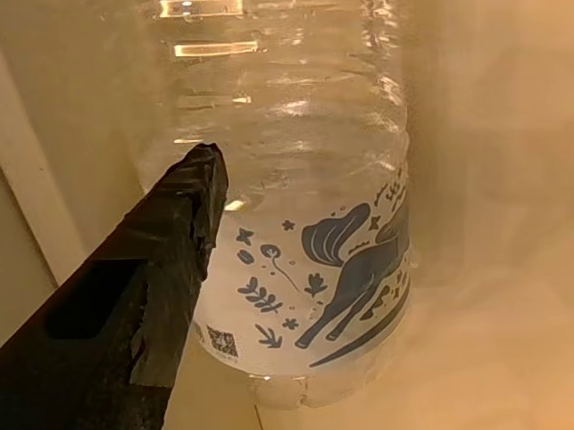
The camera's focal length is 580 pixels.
**Question:** Distance of the label at (317, 278) from camera < 30 cm? Answer yes or no.
**Answer:** Yes.

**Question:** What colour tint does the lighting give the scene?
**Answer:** A warm, yellowish tint.

**Question:** Tell me: point (36, 77) or point (288, 26), which is nearer the camera?
**Answer:** I'd say point (36, 77).

**Question:** camera to point (367, 39) distance pls
(Unit: cm)
**Answer:** Around 15.7 cm.

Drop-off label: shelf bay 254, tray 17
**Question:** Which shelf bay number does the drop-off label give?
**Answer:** The label gives shelf bay 254.

**Question:** How far is point (61, 147) to point (36, 77), in cm?
**Answer:** About 1.7 cm, straight-line.

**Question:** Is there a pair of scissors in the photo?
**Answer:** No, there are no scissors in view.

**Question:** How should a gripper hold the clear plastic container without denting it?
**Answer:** Close on its sides gently, using only enough force to keep it from slipping, because thin plastic can buckle.

